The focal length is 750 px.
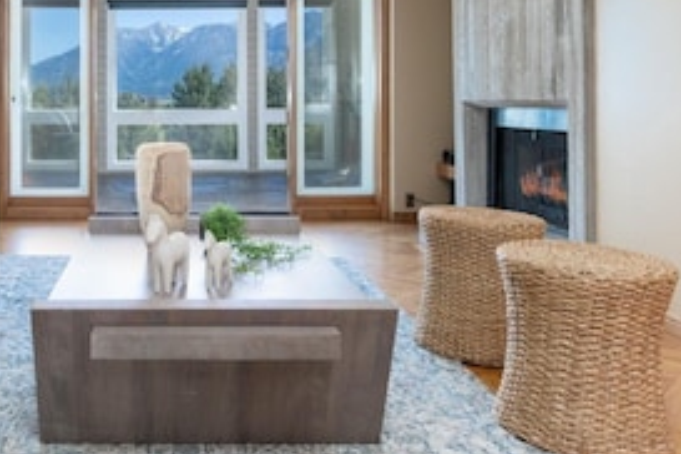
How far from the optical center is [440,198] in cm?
602

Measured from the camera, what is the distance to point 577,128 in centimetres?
370

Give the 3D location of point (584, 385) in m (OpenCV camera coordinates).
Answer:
(0.60, 0.39, 2.17)

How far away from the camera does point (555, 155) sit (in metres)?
4.27

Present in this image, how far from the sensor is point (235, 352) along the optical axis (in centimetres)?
198

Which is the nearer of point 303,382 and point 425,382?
point 303,382

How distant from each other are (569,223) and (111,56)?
386 centimetres

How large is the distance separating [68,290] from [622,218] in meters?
2.47

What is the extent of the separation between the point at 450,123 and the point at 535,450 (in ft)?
13.0

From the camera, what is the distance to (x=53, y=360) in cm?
194

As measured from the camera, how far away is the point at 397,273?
4.27m

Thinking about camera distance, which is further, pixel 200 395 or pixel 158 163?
pixel 158 163

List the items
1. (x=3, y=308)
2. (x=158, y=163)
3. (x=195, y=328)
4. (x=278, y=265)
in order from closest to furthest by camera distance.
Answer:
1. (x=195, y=328)
2. (x=278, y=265)
3. (x=3, y=308)
4. (x=158, y=163)

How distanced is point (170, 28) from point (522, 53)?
383cm

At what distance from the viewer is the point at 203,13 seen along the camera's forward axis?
680cm

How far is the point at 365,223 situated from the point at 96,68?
2.39 meters

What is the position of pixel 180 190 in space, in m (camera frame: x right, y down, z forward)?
(-0.98, -0.22, 4.51)

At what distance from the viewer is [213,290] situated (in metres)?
2.16

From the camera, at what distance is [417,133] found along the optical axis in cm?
591

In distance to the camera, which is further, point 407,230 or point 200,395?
point 407,230

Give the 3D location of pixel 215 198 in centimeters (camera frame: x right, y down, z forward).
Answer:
(-118, -27, 696)

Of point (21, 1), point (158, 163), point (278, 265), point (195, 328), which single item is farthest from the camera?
point (21, 1)

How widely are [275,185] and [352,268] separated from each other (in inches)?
123
